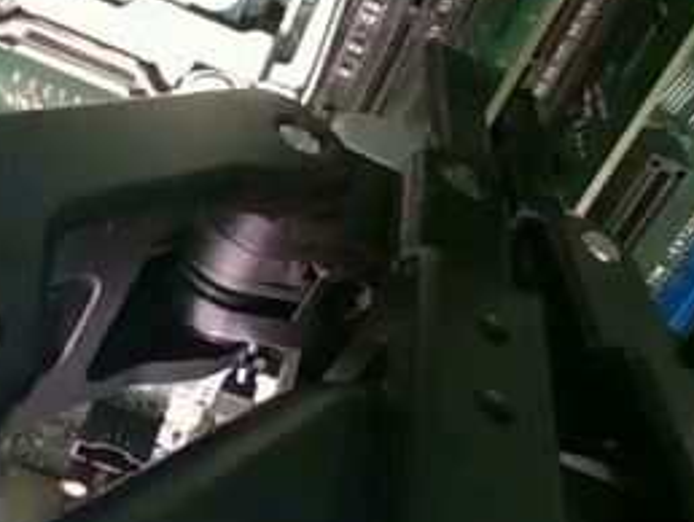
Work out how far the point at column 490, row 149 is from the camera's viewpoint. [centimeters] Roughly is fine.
about 14 cm
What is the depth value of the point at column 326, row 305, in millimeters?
about 116 mm
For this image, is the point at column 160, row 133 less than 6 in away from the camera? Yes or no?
yes
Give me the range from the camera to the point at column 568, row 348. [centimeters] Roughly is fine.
about 11 cm
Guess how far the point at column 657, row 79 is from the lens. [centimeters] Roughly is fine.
about 14 cm
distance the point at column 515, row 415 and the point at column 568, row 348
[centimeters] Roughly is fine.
about 3 cm
